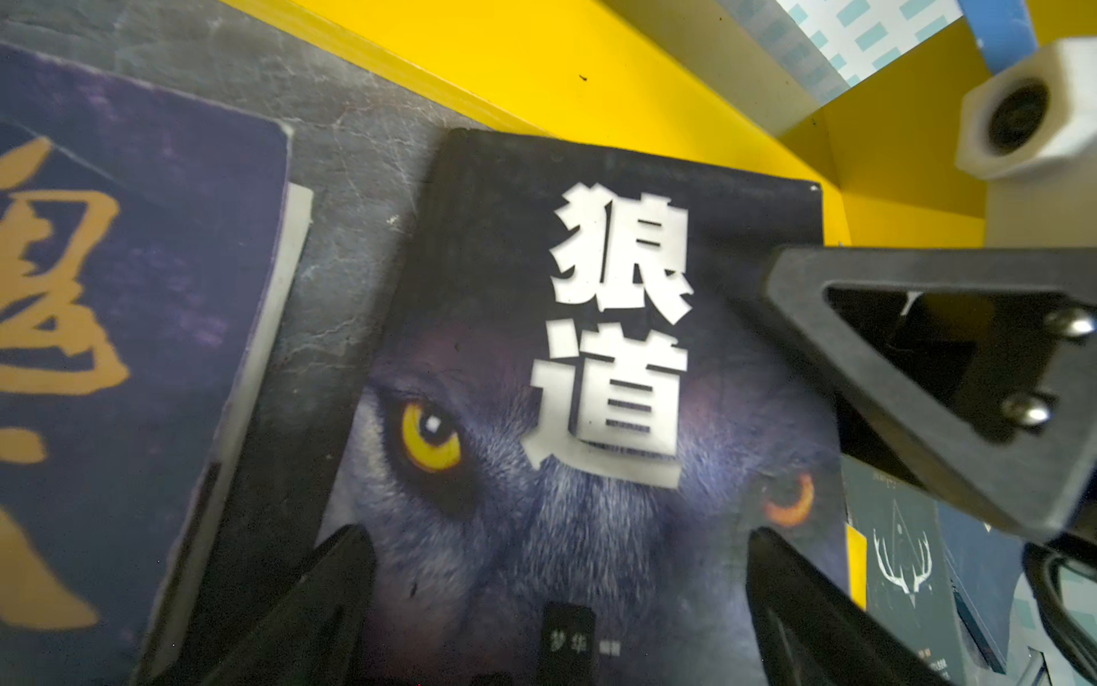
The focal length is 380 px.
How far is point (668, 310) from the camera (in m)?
0.125
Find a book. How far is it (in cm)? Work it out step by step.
Location: (592, 422)
Endpoints: (357, 406), (833, 409)
Span in pixels = sqrt((833 - 357)**2 + (409 - 406)**2) = 476 px
Actual span ~ 14.4 cm
Depth = focal length * actual span / span in pixels = 380 * 14.4 / 476 = 11.5 cm
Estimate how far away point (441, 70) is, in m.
0.152
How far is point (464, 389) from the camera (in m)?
0.111
